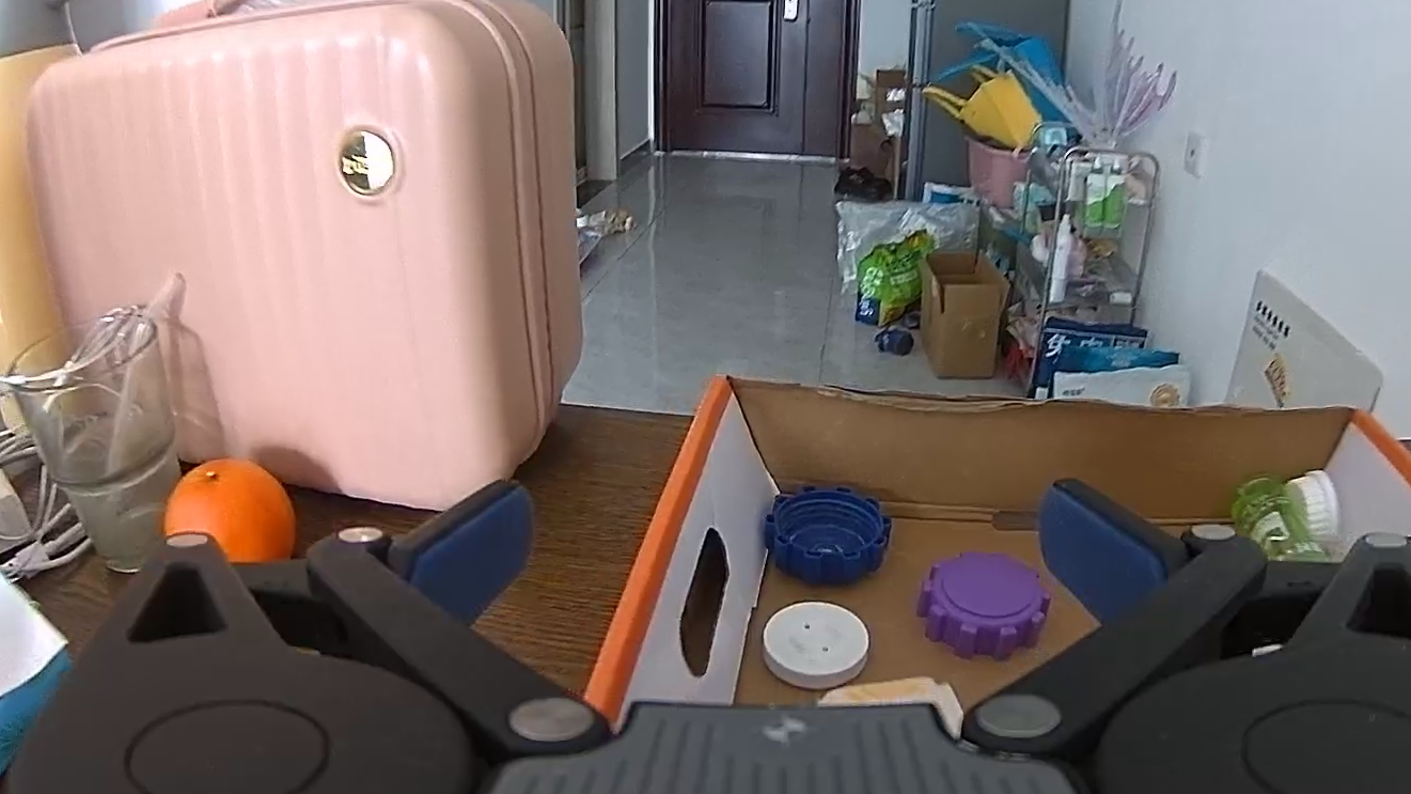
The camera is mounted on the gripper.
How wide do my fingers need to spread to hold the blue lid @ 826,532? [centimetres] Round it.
5 cm
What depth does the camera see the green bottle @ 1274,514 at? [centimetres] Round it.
That's 32 cm.
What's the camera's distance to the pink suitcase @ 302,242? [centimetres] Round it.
I'd say 29 cm.
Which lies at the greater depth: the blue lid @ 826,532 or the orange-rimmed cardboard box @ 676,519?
The blue lid is the farther one.
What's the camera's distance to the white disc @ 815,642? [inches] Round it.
Maybe 11 in.
